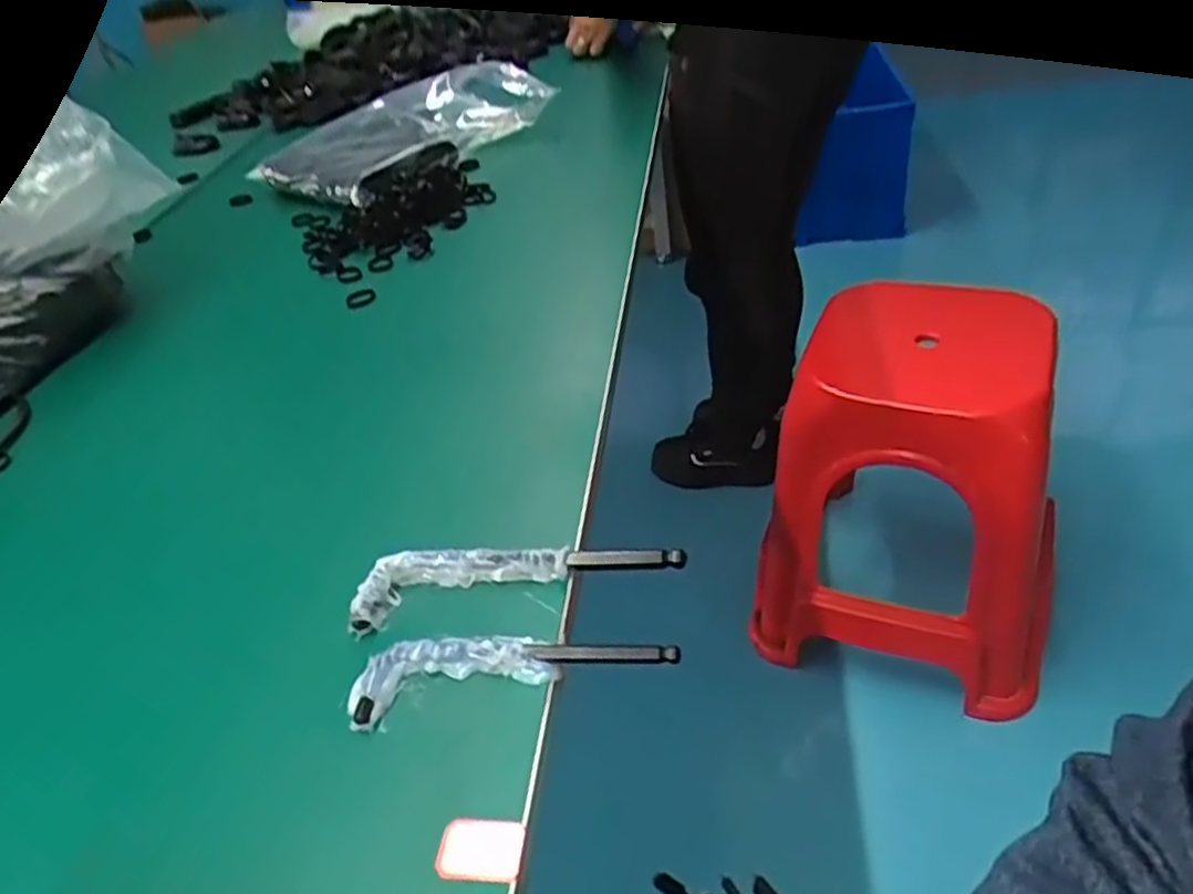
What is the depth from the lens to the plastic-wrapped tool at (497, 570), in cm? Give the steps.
Opposite edges: (348, 622), (684, 551)
Real size across the line of sight ≈ 19.0 cm
Size in the image = sqrt((684 - 348)^2 + (622 - 551)^2) = 343 px
Focal length ≈ 840 px
Depth = focal length * real size / size in the image = 840 * 19.0 / 343 = 46.5 cm
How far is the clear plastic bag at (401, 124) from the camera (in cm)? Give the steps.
Opposite edges: (276, 190), (532, 75)
Real size across the line of sight ≈ 36.2 cm
Size in the image = sqrt((532 - 276)^2 + (190 - 75)^2) = 281 px
Depth = focal length * real size / size in the image = 840 * 36.2 / 281 = 108.2 cm
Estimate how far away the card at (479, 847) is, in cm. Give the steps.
Opposite edges: (437, 851), (523, 851)
Real size across the line of sight ≈ 3.6 cm
Size in the image = 523 - 437 = 86 px
Depth = focal length * real size / size in the image = 840 * 3.6 / 86 = 35.2 cm
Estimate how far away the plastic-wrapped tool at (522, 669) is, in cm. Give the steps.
Opposite edges: (349, 723), (680, 648)
Real size across the line of sight ≈ 17.0 cm
Size in the image = sqrt((680 - 349)^2 + (723 - 648)^2) = 339 px
Depth = focal length * real size / size in the image = 840 * 17.0 / 339 = 42.1 cm
